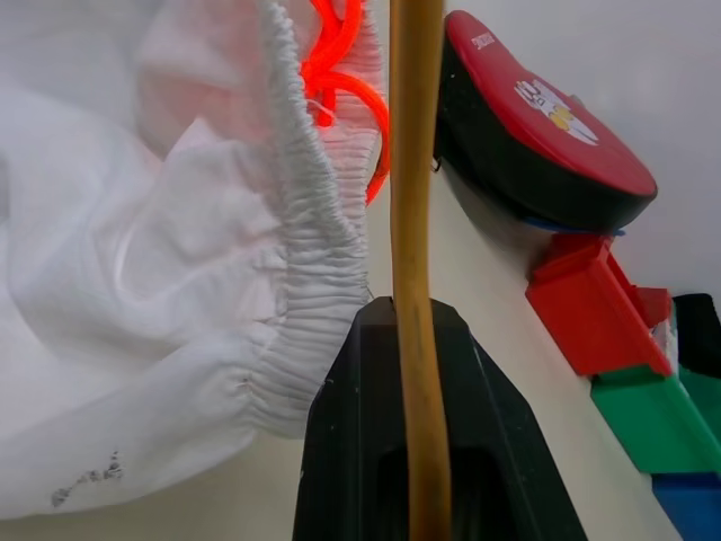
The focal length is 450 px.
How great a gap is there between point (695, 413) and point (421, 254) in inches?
16.87

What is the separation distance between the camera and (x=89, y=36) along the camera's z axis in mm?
157

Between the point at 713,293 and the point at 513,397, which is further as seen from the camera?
the point at 713,293

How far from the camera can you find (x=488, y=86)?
339mm

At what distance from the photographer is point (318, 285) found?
87mm

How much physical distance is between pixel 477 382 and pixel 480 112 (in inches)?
12.61

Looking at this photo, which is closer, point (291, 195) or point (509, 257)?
point (291, 195)

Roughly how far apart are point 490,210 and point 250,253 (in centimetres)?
36.7

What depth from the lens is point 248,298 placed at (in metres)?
0.095

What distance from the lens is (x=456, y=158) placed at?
38.5 centimetres

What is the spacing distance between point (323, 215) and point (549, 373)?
358mm

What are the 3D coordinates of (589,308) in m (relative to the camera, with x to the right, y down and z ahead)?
(0.201, 0.031, 0.377)

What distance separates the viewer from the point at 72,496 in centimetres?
9.2

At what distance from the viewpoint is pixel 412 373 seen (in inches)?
2.42

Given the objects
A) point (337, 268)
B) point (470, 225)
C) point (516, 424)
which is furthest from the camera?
point (470, 225)

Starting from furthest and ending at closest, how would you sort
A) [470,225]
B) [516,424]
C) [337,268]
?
[470,225]
[337,268]
[516,424]

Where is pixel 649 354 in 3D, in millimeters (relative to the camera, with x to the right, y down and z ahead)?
(244, 69, 365)

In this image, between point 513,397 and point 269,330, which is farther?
point 269,330

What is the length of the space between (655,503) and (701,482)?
4.7 centimetres

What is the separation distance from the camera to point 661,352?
0.365 meters

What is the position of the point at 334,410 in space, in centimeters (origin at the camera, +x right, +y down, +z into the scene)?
(-0.3, 1.9, 6.2)

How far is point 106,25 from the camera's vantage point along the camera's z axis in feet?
0.513

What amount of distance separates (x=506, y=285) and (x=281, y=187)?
337 mm
